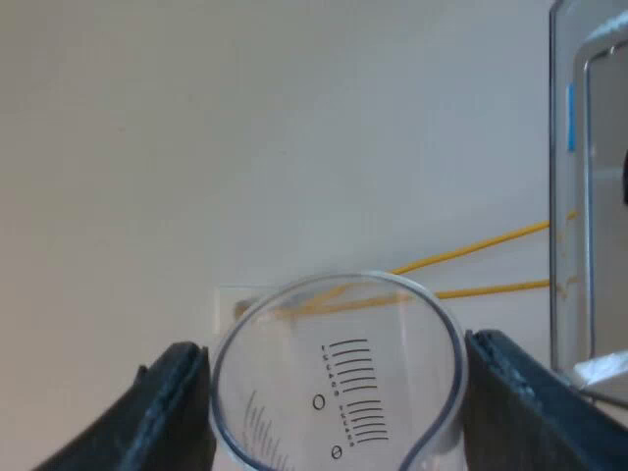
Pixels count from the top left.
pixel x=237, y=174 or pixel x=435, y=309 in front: pixel x=435, y=309
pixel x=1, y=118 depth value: 28.0 in
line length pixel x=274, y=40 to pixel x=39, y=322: 18.9 in
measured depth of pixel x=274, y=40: 30.7 in
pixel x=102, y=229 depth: 30.8 in
